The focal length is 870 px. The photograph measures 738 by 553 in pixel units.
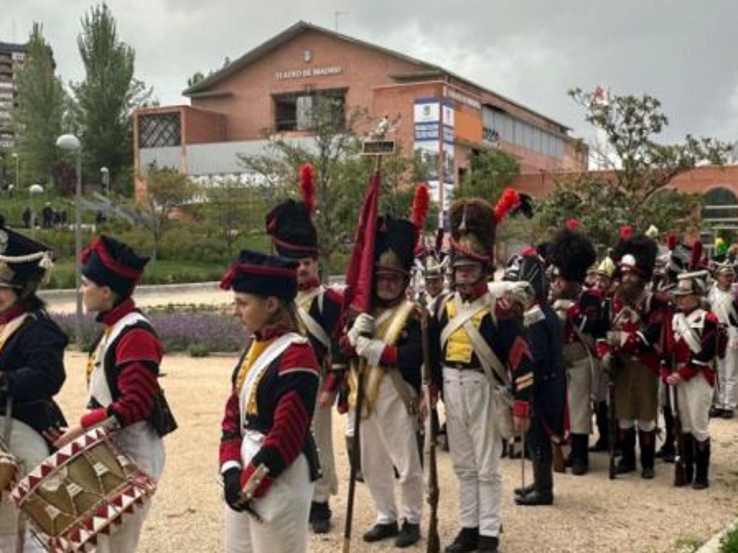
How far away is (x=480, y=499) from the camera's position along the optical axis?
5.75 metres

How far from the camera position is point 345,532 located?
607cm

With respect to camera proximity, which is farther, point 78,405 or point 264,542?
point 78,405

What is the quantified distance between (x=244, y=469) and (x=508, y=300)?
256cm

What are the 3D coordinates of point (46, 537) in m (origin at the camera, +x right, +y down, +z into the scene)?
(-1.40, 1.14, 3.86)

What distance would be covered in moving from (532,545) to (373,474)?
1.23m

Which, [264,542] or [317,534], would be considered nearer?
[264,542]

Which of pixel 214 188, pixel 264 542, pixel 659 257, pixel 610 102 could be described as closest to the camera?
pixel 264 542

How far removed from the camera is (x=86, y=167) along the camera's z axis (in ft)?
226

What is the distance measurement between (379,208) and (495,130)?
179 feet

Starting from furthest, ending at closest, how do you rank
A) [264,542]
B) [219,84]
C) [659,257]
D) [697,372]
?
1. [219,84]
2. [659,257]
3. [697,372]
4. [264,542]

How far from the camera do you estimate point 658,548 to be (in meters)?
5.82

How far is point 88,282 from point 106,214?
52.0m

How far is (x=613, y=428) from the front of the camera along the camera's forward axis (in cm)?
799

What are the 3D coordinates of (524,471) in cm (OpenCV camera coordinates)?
(141, 176, 770)

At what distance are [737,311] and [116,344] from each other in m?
8.34

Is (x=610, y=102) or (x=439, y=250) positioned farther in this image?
(x=610, y=102)

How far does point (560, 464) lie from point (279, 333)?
14.7 feet

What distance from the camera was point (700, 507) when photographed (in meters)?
6.78

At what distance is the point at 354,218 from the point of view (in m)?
23.3

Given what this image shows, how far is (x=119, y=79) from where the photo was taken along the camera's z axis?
70.1 meters

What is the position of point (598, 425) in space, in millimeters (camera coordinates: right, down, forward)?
(2371, 1537, 8756)

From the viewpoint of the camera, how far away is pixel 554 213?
17.1 meters
